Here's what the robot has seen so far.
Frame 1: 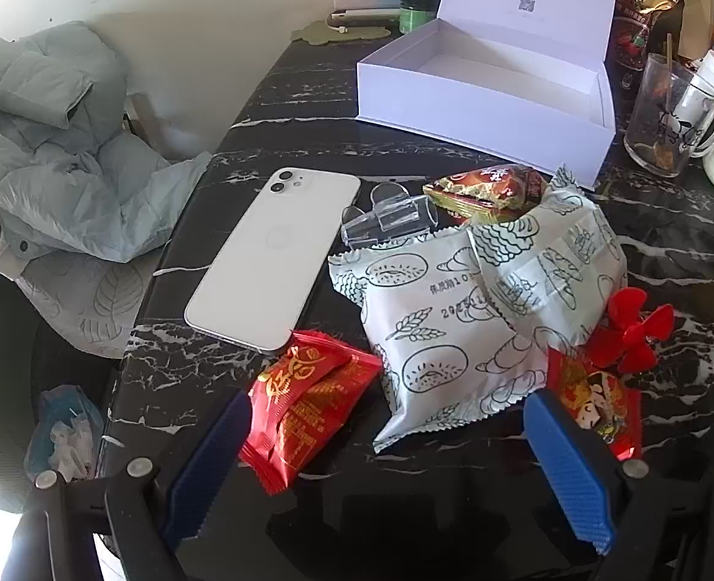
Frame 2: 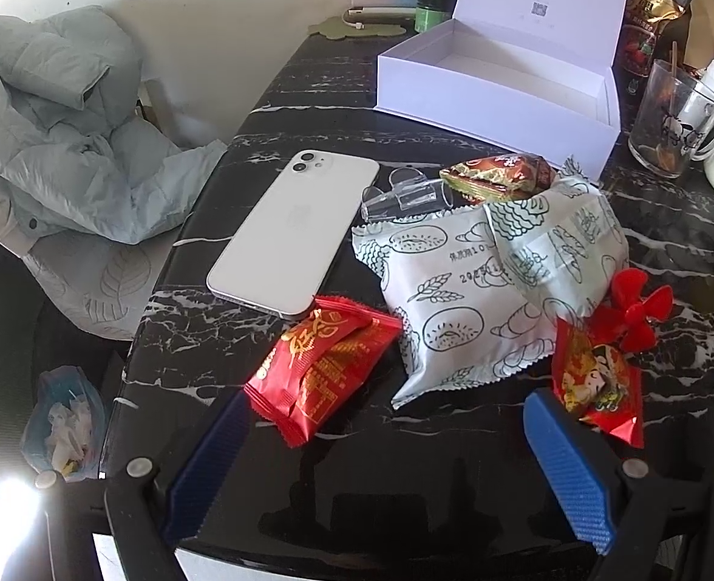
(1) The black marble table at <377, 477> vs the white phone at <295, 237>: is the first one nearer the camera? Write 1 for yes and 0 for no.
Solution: 1
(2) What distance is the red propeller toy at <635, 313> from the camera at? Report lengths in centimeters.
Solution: 16.7 cm.
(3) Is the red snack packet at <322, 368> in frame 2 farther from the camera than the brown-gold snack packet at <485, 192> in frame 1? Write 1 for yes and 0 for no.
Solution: 0
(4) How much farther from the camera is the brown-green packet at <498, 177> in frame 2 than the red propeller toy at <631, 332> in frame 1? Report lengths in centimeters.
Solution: 4.9 cm.
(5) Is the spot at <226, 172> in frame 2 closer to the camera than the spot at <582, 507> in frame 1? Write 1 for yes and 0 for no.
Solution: 0
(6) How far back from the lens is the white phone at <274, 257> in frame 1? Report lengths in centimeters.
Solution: 22.4 cm.
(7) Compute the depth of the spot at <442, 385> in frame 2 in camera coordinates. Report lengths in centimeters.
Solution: 16.1 cm.
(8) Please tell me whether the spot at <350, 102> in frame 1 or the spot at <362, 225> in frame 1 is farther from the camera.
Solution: The spot at <350, 102> in frame 1.
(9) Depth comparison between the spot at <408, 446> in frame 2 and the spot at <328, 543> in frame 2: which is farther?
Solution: The spot at <408, 446> in frame 2.
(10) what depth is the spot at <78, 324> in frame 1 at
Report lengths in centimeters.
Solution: 53.5 cm.
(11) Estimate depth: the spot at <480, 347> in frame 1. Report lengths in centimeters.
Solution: 14.6 cm.
